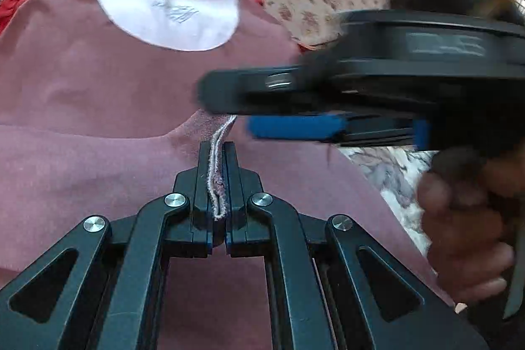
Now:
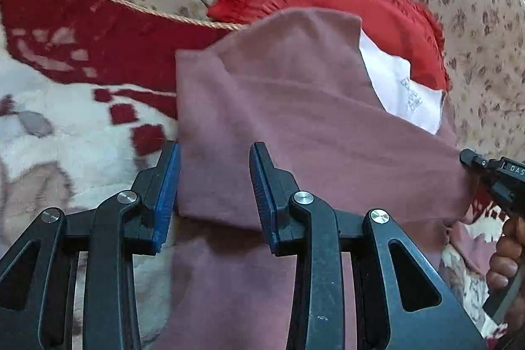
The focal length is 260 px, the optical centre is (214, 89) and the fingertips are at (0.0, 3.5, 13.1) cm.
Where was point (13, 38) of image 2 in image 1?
out of view
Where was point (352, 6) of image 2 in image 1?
out of view
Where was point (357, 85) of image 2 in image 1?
[98, 29]
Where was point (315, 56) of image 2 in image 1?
[50, 27]
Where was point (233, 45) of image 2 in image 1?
out of view
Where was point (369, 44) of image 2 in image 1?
out of view
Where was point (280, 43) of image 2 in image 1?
[24, 34]
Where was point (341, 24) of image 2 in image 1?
out of view
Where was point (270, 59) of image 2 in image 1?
[19, 50]
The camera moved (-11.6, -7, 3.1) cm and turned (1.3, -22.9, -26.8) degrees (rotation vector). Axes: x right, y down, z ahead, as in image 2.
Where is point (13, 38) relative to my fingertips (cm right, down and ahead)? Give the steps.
Same point in image 1: out of view, so can't triangulate
Estimated depth ≈ 20.4 cm
Right of the camera ≈ -20.7 cm
Down from the camera ≈ -5.3 cm
From the fingertips = (right, down, depth) − fingertips = (-20.7, -5.3, 20.4) − (0.0, 3.5, 13.1) = (-20.7, -8.8, 7.3) cm
Between the fingers? no
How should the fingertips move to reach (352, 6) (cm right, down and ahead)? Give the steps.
Same point in image 1: out of view, so can't triangulate
Estimated depth ≈ 25.3 cm
Right of the camera ≈ 15.6 cm
Down from the camera ≈ -9.4 cm
From the fingertips = (right, down, depth) − fingertips = (15.6, -9.4, 25.3) − (0.0, 3.5, 13.1) = (15.6, -12.9, 12.2) cm
Between the fingers? no
